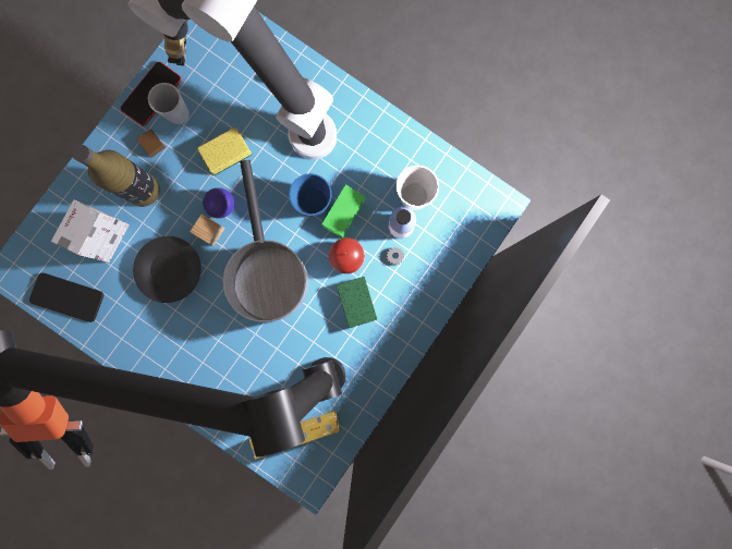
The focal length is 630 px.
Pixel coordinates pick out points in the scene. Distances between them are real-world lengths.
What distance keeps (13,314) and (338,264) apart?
61.25 inches

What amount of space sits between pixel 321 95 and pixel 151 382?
2.191 feet

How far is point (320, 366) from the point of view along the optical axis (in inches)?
47.79

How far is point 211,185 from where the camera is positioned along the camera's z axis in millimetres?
1427

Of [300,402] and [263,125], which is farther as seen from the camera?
[263,125]

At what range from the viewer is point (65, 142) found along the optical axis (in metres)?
2.373

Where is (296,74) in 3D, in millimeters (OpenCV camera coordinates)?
(-122, -353, 1121)

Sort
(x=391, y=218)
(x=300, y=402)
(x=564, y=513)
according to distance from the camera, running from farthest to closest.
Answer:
(x=564, y=513) → (x=391, y=218) → (x=300, y=402)

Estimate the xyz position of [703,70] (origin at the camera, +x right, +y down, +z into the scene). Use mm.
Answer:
(1308, -793, 2377)

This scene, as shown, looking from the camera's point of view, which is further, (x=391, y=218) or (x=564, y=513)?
(x=564, y=513)

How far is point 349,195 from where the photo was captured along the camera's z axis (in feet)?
4.546

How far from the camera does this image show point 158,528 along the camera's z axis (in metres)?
2.257

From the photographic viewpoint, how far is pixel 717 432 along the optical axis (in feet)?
7.431

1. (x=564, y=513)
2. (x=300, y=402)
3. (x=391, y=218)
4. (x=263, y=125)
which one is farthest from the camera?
(x=564, y=513)

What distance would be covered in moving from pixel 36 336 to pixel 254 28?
5.863 ft

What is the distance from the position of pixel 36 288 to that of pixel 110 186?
342mm

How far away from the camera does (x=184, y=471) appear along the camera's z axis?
2273mm

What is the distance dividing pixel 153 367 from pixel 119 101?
1.963ft

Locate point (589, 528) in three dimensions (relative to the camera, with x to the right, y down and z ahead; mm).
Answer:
(811, 922, 2242)

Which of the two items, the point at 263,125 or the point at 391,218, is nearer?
the point at 391,218

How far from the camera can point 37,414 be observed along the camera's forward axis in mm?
897

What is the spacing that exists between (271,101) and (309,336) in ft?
1.761

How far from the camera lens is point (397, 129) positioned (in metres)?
1.434
